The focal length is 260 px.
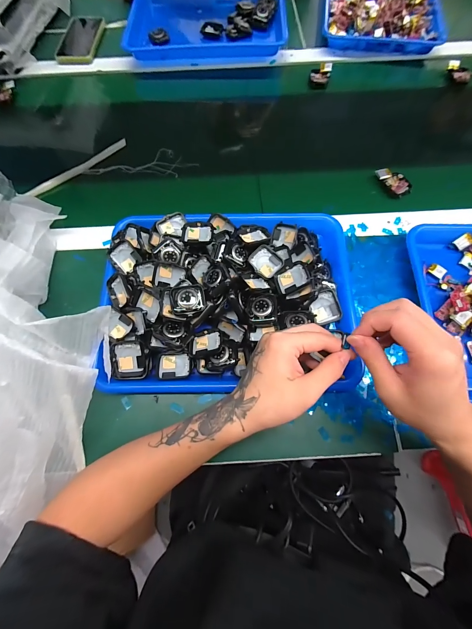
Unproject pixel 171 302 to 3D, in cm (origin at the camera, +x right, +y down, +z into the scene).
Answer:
(-7.9, -1.4, 31.5)

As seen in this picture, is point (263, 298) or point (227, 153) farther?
point (227, 153)

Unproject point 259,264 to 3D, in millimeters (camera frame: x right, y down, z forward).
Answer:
(32, -69, 358)

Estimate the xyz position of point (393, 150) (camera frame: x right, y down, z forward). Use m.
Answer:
(0.663, -0.690, 1.084)

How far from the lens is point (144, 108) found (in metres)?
1.124

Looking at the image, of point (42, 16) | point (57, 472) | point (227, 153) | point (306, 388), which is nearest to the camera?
point (306, 388)

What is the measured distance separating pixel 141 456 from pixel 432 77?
87.3cm

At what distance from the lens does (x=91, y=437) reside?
30.9cm

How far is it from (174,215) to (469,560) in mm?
531

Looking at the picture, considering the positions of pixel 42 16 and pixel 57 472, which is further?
pixel 42 16

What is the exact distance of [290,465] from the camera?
1.249 feet

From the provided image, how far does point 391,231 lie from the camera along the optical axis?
1.306 ft

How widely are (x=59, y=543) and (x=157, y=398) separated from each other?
0.149 m

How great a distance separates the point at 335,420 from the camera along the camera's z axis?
0.316 meters

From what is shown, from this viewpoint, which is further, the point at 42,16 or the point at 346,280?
the point at 42,16

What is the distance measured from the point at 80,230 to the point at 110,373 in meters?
0.293

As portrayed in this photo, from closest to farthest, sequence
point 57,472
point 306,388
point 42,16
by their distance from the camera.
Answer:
point 306,388 < point 57,472 < point 42,16

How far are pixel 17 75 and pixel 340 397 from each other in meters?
0.832

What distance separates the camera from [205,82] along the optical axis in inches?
23.12

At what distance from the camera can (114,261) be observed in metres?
0.352

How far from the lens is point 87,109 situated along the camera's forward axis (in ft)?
2.371

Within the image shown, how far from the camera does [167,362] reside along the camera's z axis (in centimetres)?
32.5

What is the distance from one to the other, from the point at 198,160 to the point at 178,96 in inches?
27.57
